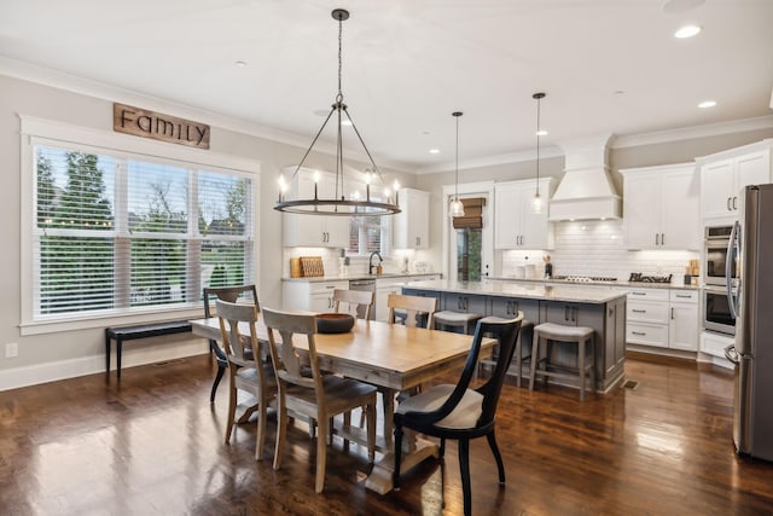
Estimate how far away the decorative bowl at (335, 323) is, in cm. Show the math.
Endpoints: (316, 323), (354, 323)
Physical span ~ 26.4 cm
Span in pixels = 354 - 316 = 38 px
Focal length ~ 440 px
Distance from the camera = focal length * physical span / span in pixels = 440 * 26.4 / 38 = 305.7 cm
